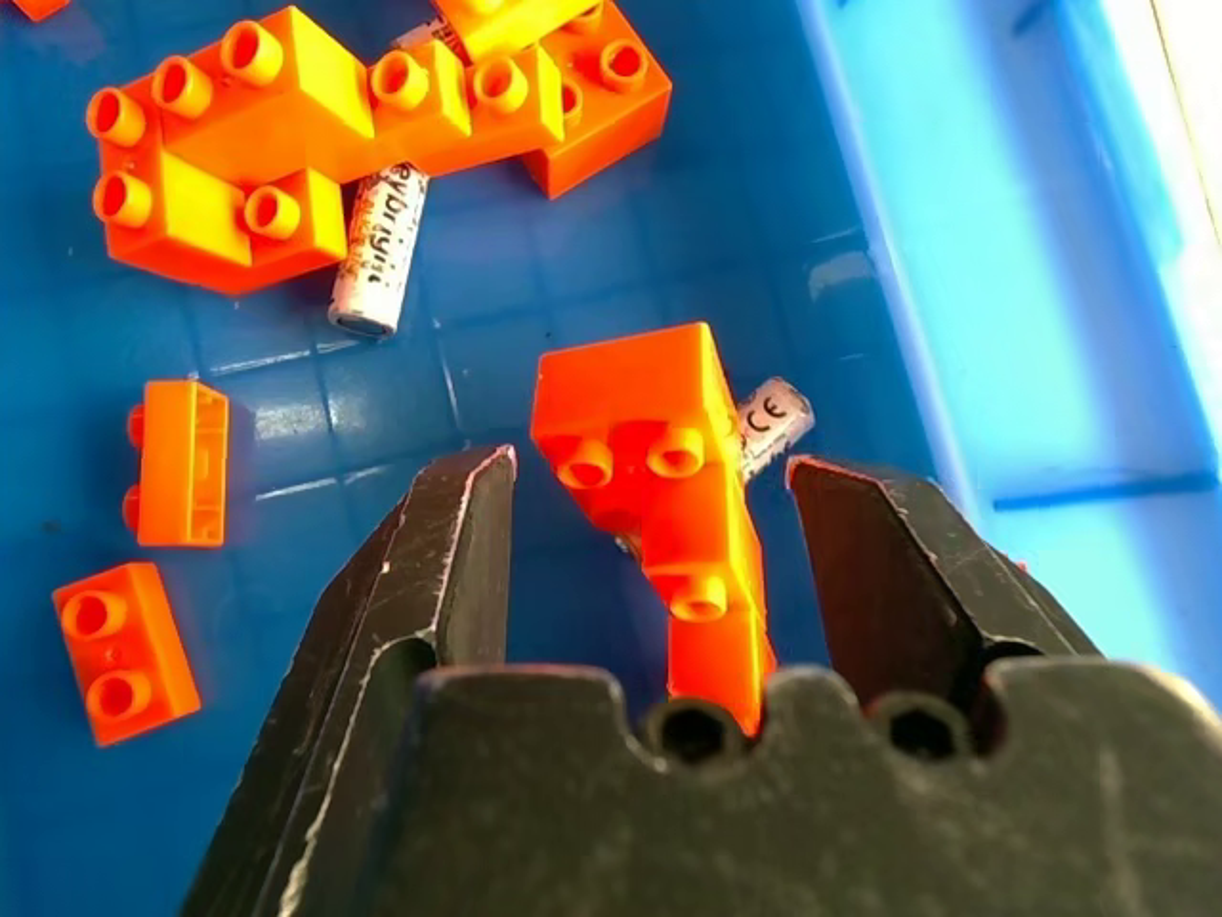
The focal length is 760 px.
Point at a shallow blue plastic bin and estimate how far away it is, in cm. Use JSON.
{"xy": [982, 239], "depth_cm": 17.1}
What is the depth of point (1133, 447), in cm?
16.4
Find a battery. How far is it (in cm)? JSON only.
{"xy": [371, 281], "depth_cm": 14.9}
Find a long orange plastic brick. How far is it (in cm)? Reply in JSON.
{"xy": [117, 621], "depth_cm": 13.3}
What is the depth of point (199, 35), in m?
0.167
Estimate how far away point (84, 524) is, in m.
0.148
